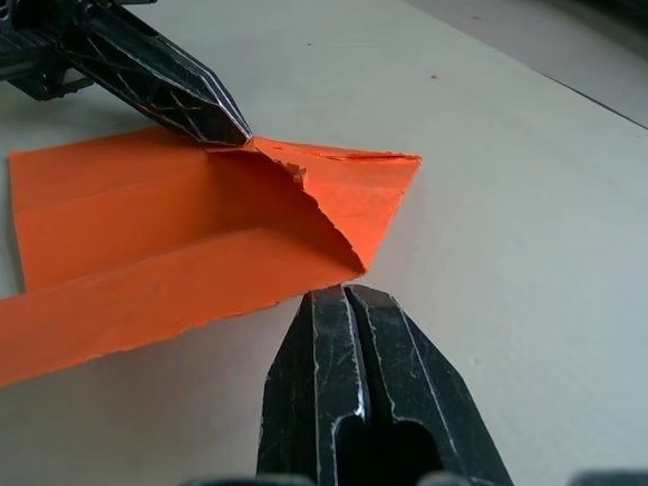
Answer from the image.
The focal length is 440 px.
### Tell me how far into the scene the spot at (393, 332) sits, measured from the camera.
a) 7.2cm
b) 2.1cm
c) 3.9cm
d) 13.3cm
a

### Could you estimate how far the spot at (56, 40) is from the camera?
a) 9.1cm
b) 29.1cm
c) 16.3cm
c

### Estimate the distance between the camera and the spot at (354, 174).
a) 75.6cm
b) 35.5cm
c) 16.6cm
c

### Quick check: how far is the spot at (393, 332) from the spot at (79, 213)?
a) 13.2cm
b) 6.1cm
a

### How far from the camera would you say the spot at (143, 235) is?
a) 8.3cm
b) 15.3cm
b

